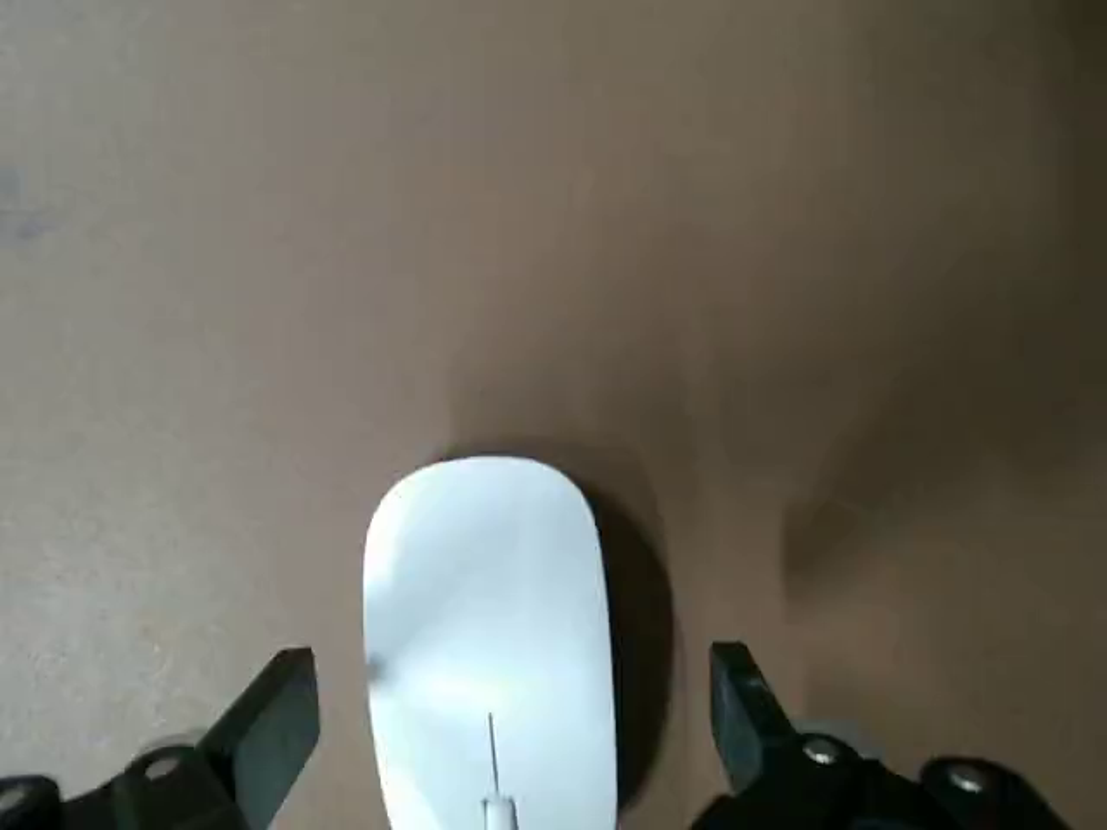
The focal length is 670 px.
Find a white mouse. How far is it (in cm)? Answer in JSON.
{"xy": [486, 592], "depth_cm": 15.2}
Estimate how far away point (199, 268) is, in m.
0.165
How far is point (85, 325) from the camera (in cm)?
16.7
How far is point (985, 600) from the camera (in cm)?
17.2
